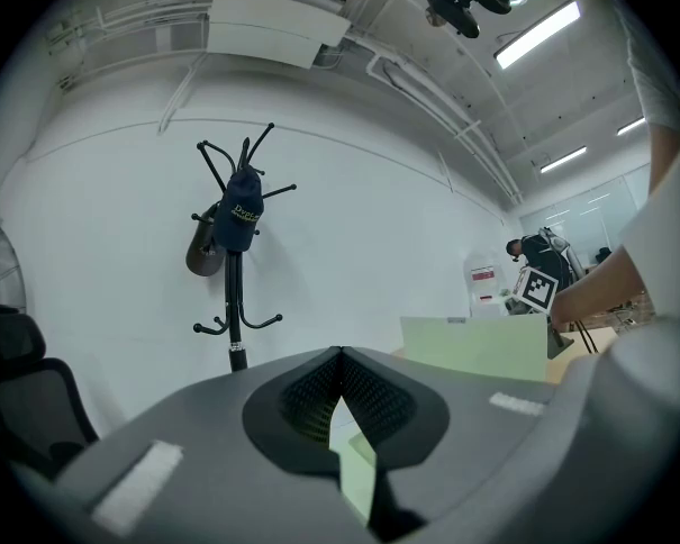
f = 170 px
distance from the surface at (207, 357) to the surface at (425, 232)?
146.1 centimetres.
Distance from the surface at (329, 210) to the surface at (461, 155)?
318.4 centimetres.
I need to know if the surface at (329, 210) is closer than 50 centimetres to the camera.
Nope.
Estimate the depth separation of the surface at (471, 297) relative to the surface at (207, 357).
82.6 centimetres.
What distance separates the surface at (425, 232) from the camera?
118.0 centimetres.
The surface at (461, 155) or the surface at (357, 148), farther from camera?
The surface at (461, 155).
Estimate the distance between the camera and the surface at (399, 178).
118.4 centimetres.
